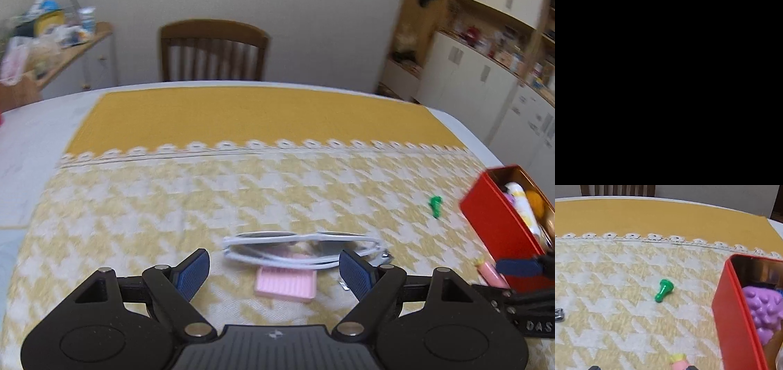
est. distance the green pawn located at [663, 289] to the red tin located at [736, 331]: 9.9 centimetres
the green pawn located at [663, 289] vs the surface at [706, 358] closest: the surface at [706, 358]
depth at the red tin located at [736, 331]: 17.0 centimetres
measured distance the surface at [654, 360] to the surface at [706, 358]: 4.8 centimetres
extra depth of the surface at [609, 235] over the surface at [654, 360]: 15.6 centimetres
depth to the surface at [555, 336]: 19.1 centimetres
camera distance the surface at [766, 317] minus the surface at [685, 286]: -8.4 centimetres
